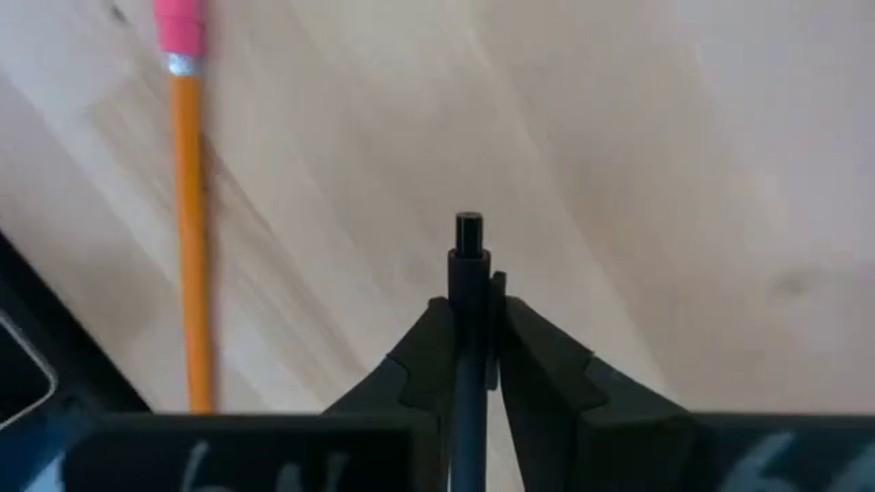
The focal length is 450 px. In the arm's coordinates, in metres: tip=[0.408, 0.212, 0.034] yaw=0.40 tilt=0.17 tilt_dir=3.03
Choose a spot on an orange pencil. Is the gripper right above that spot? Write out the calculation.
Orange pencil: at (187, 234)
Spot straight below the gripper: (479, 319)
Offset right in the image ≈ -0.105 m
Offset up in the image ≈ 0.009 m
Image right, in the arm's axes = (cos(yaw), sin(yaw)) = (cos(0.40), sin(0.40)) = (0.921, 0.389)
Image up, in the arm's axes = (-sin(yaw), cos(yaw)) = (-0.389, 0.921)
Move = offset right · image right + offset up · image up = -0.105 · (0.921, 0.389) + 0.009 · (-0.389, 0.921) = (-0.100, -0.033) m
New position = tip + move = (0.408, 0.212) + (-0.100, -0.033) = (0.308, 0.179) m
Distance to move = √((-0.100)² + (-0.033)²) = 0.105 m
Lined up (within 0.02 m)? 0.105 ≥ 0.02, so no
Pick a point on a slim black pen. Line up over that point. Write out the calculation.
Slim black pen: at (469, 253)
Spot straight below the gripper: (479, 319)
Offset right in the image ≈ -0.003 m
Offset up in the image ≈ 0.020 m
Image right, in the arm's axes = (cos(yaw), sin(yaw)) = (cos(0.40), sin(0.40)) = (0.921, 0.389)
Image up, in the arm's axes = (-sin(yaw), cos(yaw)) = (-0.389, 0.921)
Move = offset right · image right + offset up · image up = -0.003 · (0.921, 0.389) + 0.020 · (-0.389, 0.921) = (-0.011, 0.017) m
New position = tip + move = (0.408, 0.212) + (-0.011, 0.017) = (0.397, 0.229) m
Distance to move = √((-0.011)² + 0.017²) = 0.02025 m
Already lined up (within 0.02 m)? 0.02025 ≥ 0.02, so no
